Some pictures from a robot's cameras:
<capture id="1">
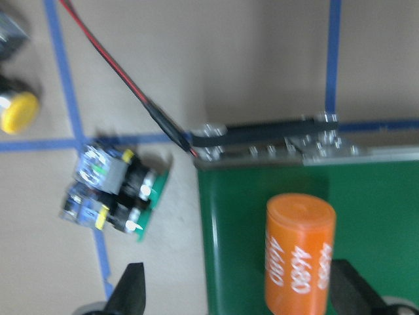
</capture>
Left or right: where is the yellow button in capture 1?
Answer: left
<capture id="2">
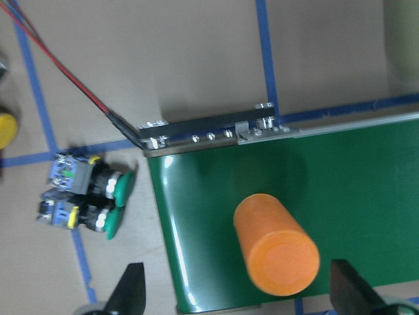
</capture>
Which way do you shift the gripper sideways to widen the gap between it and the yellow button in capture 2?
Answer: right
